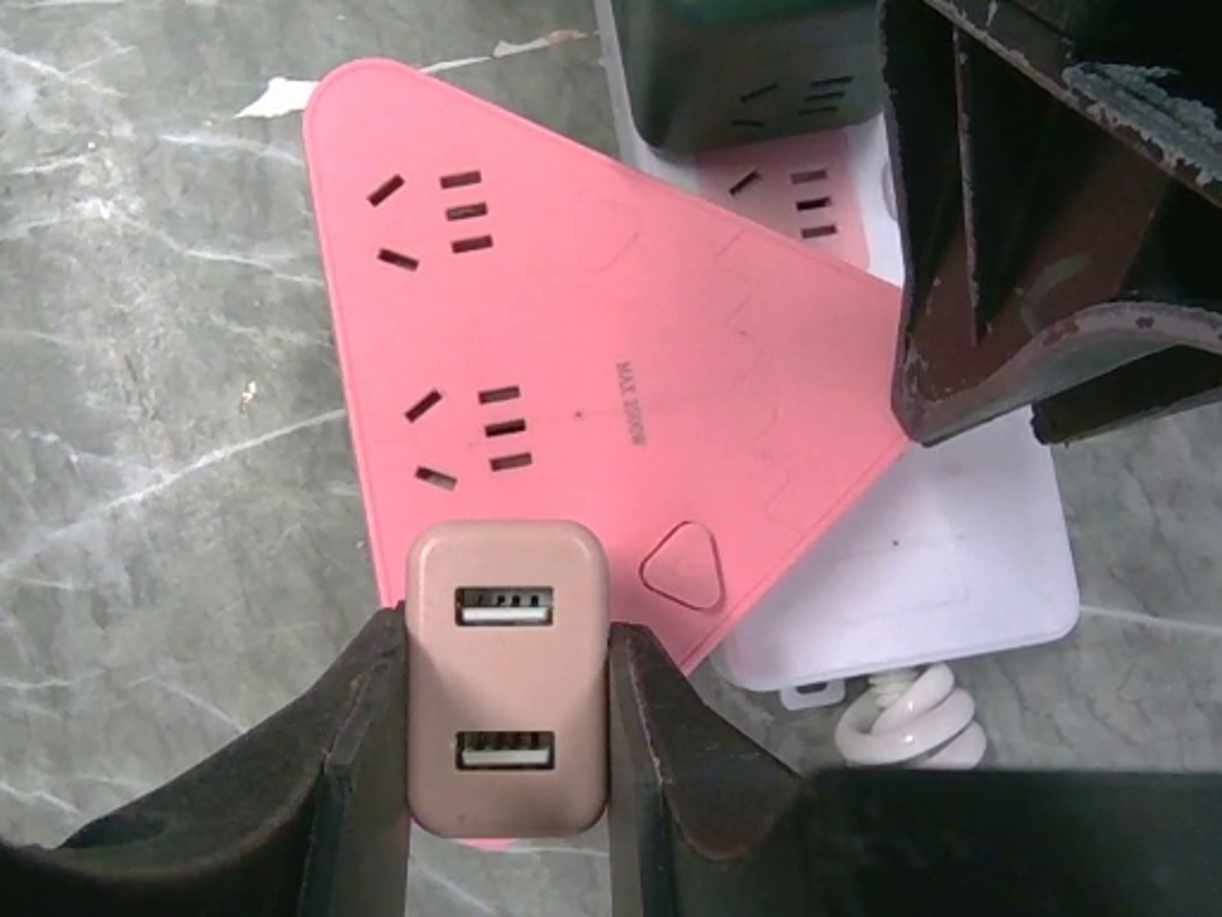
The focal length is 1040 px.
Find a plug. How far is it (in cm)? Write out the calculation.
Position in the image: (506, 691)
Edge pixels: (507, 522), (507, 834)
Size in pixels = 834 - 522 = 312 px
Real size: about 3.9 cm
Distance from the camera = focal length * real size / size in pixels = 1040 * 3.9 / 312 = 13.0 cm
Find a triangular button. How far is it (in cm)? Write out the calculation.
Position in the image: (687, 565)
Edge pixels: (660, 542), (721, 603)
Size in pixels = sqrt((721 - 660)^2 + (603 - 542)^2) = 86 px
Real size: about 1.6 cm
Distance from the camera = focal length * real size / size in pixels = 1040 * 1.6 / 86 = 19.3 cm
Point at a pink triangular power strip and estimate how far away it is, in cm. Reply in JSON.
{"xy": [587, 379], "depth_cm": 19.3}
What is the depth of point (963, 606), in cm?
22.2
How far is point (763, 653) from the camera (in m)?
0.221
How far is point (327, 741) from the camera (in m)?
0.098
